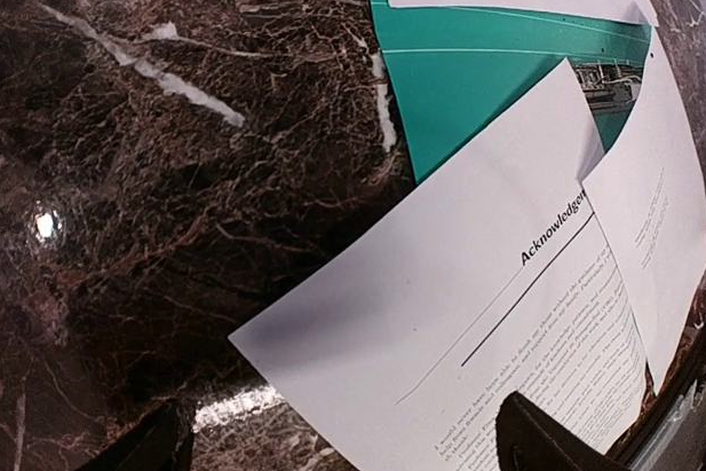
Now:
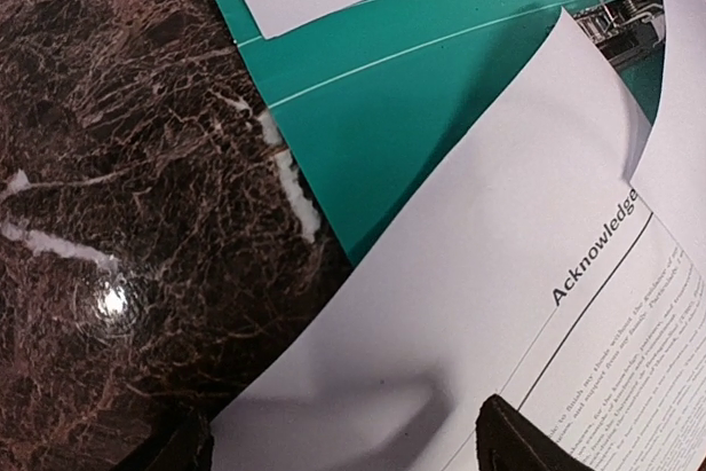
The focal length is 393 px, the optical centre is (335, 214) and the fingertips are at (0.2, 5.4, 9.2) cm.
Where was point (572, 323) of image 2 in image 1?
[530, 283]
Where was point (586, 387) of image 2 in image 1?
[533, 339]
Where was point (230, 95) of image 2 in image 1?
[356, 34]
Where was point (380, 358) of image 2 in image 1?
[412, 262]
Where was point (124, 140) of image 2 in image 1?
[272, 33]
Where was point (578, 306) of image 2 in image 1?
[535, 271]
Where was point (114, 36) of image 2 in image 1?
out of view
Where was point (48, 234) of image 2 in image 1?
[185, 81]
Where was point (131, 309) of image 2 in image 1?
[243, 160]
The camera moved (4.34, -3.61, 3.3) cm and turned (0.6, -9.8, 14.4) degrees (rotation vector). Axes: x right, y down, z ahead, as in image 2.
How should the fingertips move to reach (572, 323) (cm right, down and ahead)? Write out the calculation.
In image 1: (530, 283)
Lens distortion: too large to triangulate
Depth by eye ~ 11.8 cm
Right of the camera ~ 8.4 cm
Down from the camera ~ 3.8 cm
Offset = (right, down, depth) - fingertips = (8.4, 3.8, 11.8) - (0.2, 5.4, 9.2) = (8.2, -1.6, 2.6) cm
Is that point where the fingertips would close? no
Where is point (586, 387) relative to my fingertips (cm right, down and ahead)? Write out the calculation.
In image 1: (533, 339)
Lens distortion: too large to triangulate
Depth by eye ~ 11.9 cm
Right of the camera ~ 9.6 cm
Down from the camera ~ 6.6 cm
Offset = (right, down, depth) - fingertips = (9.6, 6.6, 11.9) - (0.2, 5.4, 9.2) = (9.4, 1.2, 2.7) cm
Is that point where the fingertips would close? no
